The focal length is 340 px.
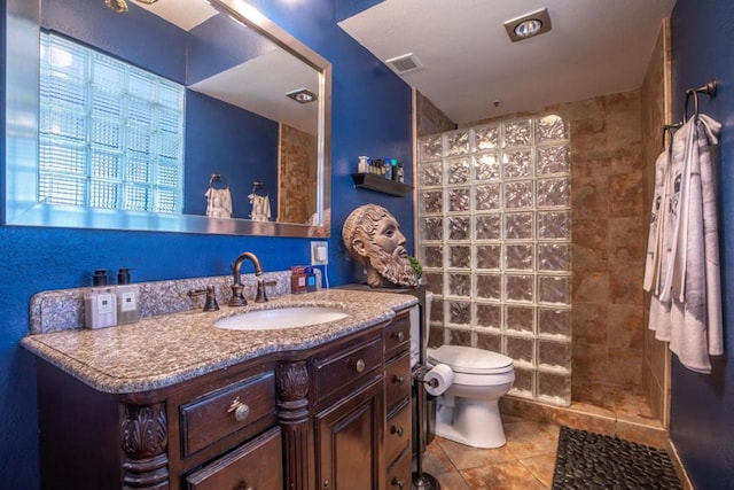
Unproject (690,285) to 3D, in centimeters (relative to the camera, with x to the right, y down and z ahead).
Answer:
(106, 13, 112)

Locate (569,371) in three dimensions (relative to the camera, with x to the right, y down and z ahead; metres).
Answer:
(1.21, 0.75, 2.05)

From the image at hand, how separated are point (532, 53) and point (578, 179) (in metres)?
1.15

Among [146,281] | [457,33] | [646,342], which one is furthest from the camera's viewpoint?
[646,342]

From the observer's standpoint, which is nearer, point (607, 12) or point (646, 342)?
point (607, 12)

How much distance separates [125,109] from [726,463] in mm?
2148

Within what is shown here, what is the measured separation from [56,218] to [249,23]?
3.30 feet

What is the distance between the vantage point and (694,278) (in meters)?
1.11

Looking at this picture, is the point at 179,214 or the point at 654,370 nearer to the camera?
the point at 179,214

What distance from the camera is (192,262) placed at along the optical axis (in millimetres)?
1157

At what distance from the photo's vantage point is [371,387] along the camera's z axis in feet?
3.41

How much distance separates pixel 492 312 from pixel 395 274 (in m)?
0.93

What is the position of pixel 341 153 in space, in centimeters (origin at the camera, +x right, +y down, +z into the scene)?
(-14, -49, 185)

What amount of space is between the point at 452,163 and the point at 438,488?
1.91m

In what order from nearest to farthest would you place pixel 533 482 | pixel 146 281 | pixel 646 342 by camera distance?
pixel 146 281
pixel 533 482
pixel 646 342

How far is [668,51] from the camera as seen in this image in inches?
69.3

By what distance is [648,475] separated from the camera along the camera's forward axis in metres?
1.60

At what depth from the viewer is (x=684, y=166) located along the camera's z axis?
47.2 inches

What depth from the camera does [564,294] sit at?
6.63ft

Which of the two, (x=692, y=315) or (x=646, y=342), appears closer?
(x=692, y=315)

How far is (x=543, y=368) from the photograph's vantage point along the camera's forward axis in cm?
210

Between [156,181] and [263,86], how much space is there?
63cm

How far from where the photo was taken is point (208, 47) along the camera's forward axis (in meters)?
1.21
